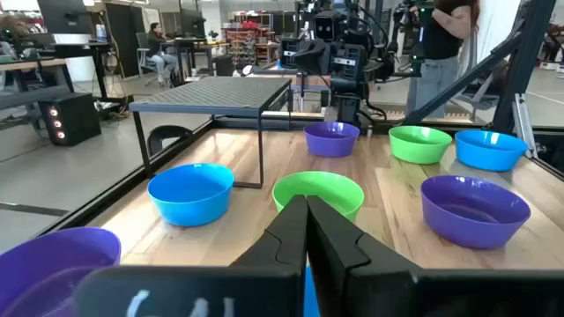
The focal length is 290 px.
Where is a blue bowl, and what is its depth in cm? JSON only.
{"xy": [190, 187], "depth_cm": 45.4}
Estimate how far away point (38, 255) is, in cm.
29.3
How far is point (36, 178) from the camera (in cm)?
239.0
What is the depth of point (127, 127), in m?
3.633
